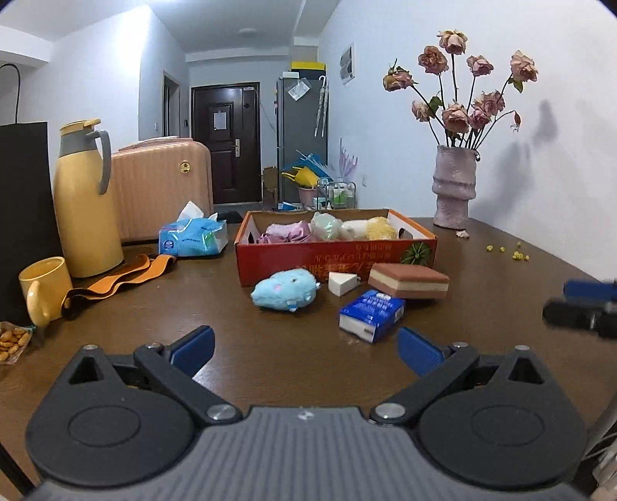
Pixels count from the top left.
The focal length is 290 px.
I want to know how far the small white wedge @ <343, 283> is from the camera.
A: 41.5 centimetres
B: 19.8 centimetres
A: 41.5 centimetres
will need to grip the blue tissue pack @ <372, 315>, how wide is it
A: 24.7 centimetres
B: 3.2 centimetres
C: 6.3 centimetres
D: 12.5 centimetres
C: 6.3 centimetres
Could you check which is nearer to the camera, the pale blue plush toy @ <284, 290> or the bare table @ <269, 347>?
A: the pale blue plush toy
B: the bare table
B: the bare table
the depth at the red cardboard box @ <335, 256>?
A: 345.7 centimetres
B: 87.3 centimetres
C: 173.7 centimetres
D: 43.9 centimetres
D: 43.9 centimetres
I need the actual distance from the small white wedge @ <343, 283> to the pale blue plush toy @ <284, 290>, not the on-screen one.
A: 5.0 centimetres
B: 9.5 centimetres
B: 9.5 centimetres
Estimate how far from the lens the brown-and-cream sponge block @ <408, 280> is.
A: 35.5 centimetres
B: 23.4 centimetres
A: 35.5 centimetres
